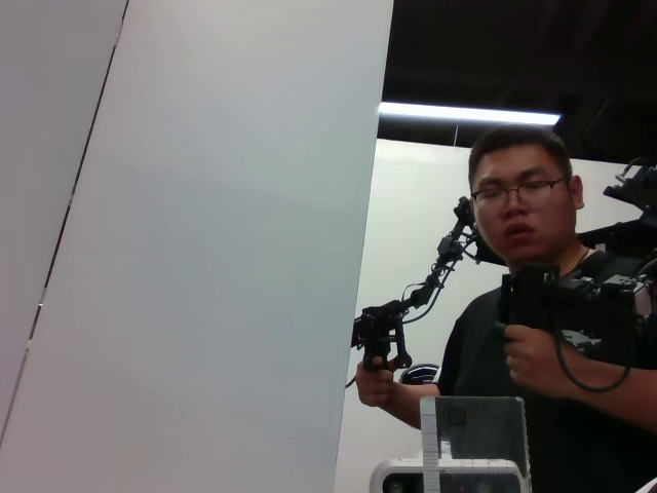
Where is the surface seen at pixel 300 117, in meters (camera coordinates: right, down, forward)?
(-0.030, -0.189, 0.899)

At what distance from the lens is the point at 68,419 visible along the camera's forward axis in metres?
0.765

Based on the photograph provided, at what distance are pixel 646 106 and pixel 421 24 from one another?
1.487 meters

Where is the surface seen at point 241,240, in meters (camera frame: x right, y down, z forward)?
(-0.107, -0.011, 0.842)

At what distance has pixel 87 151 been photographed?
859 mm

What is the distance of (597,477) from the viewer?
780mm

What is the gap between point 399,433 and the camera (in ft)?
8.082

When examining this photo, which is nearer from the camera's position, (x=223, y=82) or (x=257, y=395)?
(x=257, y=395)

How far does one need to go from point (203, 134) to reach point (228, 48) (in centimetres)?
14.1

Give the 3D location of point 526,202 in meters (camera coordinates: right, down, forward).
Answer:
(0.315, -0.071, 0.967)

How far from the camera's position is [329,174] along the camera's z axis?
87.8cm

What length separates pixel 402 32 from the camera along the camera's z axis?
145.48 inches

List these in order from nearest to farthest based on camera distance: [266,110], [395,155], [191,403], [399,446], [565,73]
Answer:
[191,403]
[266,110]
[399,446]
[395,155]
[565,73]

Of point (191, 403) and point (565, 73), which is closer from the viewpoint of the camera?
point (191, 403)

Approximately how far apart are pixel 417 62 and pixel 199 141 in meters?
3.277

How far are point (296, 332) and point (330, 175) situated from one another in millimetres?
227

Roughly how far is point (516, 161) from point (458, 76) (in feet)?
10.409

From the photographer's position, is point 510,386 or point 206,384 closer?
point 206,384

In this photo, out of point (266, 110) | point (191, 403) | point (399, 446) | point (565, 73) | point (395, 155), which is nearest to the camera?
point (191, 403)

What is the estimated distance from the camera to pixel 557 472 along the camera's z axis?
80.6 cm

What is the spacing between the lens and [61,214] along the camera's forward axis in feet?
2.680

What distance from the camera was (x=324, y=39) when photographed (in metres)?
0.937

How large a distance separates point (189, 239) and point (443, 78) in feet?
11.361
